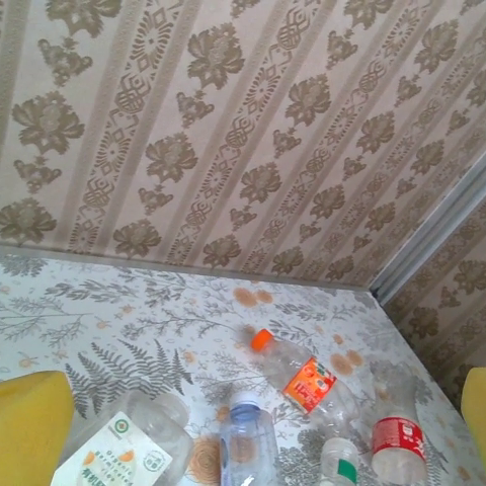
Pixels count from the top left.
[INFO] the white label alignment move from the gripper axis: left by 111 millimetres, then down by 210 millimetres
